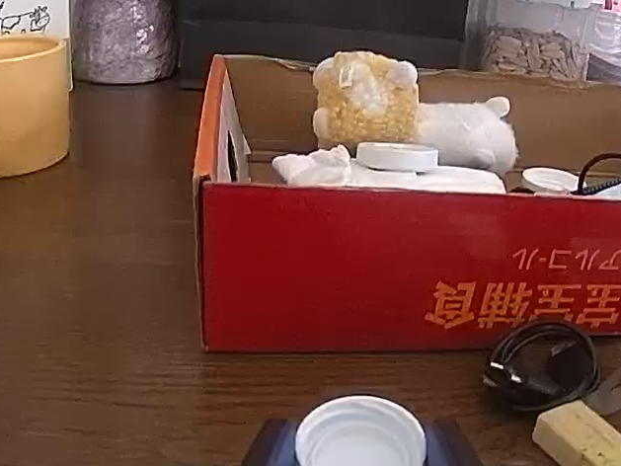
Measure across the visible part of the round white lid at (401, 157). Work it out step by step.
Actual size ≈ 3.9 cm
Endpoints: (356, 155), (437, 159)
Size in the image = √((437 − 356)² + (159 − 155)²) = 81 px
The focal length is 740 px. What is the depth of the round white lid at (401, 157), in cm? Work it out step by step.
Depth = focal length × actual size ÷ size in the image = 740 × 3.9 ÷ 81 = 35.6 cm
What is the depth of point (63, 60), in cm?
43.6
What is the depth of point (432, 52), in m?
0.644
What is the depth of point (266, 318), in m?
0.274
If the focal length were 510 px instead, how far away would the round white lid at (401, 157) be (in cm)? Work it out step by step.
Depth = focal length × actual size ÷ size in the image = 510 × 3.9 ÷ 81 = 24.6 cm
